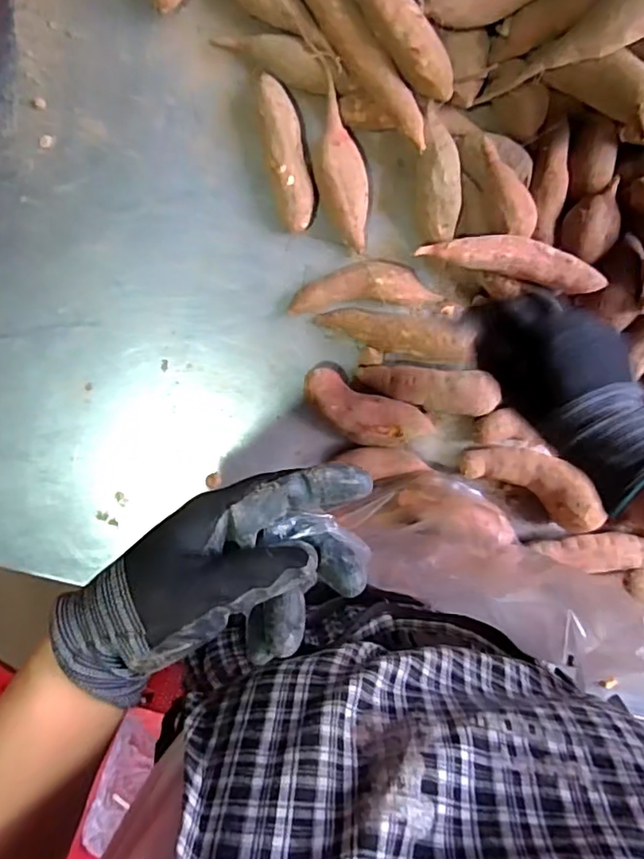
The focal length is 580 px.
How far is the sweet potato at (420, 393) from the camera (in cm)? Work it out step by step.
Edges: (359, 381), (501, 394)
Real size ~ 12.2 cm
Size in the image = sqrt((501 - 359)**2 + (394 - 381)**2) = 143 px
Distance = focal length * real size / size in the image = 580 * 12.2 / 143 = 49.5 cm
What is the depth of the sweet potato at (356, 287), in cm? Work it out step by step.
Edges: (289, 308), (442, 296)
Real size ~ 12.9 cm
Size in the image = sqrt((442 - 289)**2 + (308 - 296)**2) = 153 px
Distance = focal length * real size / size in the image = 580 * 12.9 / 153 = 48.9 cm
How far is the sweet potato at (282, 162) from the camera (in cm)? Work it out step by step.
Edges: (269, 74), (302, 232)
Real size ~ 13.1 cm
Size in the image = sqrt((302 - 269)**2 + (232 - 74)**2) = 161 px
Distance = focal length * real size / size in the image = 580 * 13.1 / 161 = 47.2 cm
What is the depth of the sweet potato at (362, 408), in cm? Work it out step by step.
Edges: (307, 374), (431, 436)
Real size ~ 11.8 cm
Size in the image = sqrt((431 - 307)**2 + (436 - 374)**2) = 139 px
Distance = focal length * real size / size in the image = 580 * 11.8 / 139 = 49.2 cm
